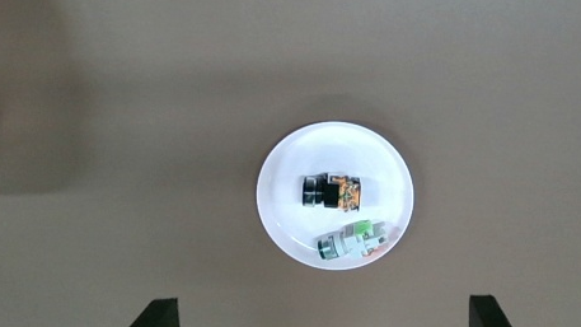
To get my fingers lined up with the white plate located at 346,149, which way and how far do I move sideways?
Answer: right: 0.003m
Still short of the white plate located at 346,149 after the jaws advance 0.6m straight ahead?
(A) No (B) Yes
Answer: A
